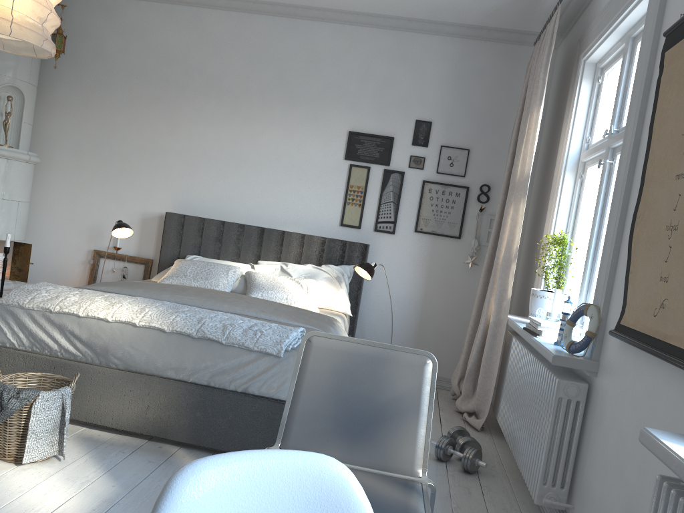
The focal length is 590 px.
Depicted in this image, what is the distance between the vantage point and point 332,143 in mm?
4784

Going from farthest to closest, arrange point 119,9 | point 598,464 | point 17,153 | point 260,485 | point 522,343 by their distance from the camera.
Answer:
point 119,9 → point 17,153 → point 522,343 → point 598,464 → point 260,485

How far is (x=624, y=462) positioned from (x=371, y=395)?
37.0 inches

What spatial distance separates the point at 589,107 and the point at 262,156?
8.21 feet

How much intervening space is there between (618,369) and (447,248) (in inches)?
101

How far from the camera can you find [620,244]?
2396 millimetres

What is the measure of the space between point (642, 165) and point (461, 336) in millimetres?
2601

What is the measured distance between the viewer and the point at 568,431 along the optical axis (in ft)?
8.08

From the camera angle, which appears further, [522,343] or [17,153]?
[17,153]

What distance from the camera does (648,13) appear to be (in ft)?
8.08

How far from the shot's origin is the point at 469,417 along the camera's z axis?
3.94m

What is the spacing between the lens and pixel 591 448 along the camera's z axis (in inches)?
92.3

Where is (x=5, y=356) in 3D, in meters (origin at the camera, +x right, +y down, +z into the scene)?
(-1.60, 0.42, 2.82)

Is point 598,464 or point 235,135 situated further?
point 235,135

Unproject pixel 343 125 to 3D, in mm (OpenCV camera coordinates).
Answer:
(8, -1144, 4767)

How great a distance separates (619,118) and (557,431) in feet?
5.34

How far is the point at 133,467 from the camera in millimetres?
2480

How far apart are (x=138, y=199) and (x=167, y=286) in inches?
65.4

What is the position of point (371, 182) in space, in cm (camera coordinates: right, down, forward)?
(24, -68, 476)

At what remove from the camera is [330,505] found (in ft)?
2.46

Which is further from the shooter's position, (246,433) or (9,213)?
(9,213)

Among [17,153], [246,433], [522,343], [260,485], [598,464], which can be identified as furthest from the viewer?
[17,153]

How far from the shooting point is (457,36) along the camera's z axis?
462 cm
